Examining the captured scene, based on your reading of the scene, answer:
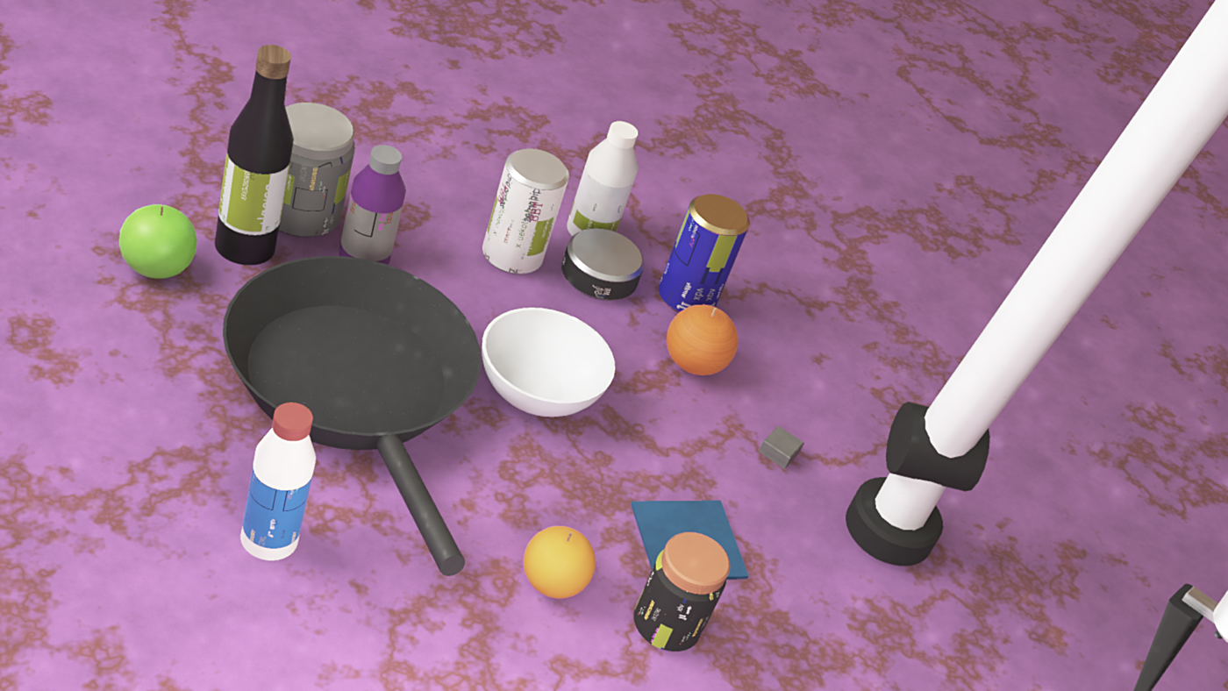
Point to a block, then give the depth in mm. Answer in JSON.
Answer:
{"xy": [781, 447], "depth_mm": 1595}

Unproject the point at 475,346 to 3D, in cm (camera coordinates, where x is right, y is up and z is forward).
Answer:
(-13.2, -0.1, 154.3)

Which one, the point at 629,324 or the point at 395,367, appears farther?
the point at 629,324

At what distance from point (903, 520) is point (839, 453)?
134 millimetres

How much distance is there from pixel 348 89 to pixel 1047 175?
932mm

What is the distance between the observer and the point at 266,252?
1608 mm

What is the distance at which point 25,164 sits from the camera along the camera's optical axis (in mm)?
1628

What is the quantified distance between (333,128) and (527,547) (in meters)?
0.496

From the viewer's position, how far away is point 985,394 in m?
1.388

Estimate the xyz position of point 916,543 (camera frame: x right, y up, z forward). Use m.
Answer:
(0.284, -0.186, 1.523)

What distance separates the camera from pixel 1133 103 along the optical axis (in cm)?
237.4

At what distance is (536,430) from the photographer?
1.546 metres

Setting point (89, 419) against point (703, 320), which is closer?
point (89, 419)

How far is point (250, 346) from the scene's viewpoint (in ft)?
4.981

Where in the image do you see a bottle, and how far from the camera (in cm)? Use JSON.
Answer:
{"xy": [257, 166], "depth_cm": 152.5}

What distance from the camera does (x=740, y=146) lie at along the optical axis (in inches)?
79.02

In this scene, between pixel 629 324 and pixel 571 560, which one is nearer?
pixel 571 560

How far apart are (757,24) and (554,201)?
0.715m

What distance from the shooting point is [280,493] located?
4.248 feet
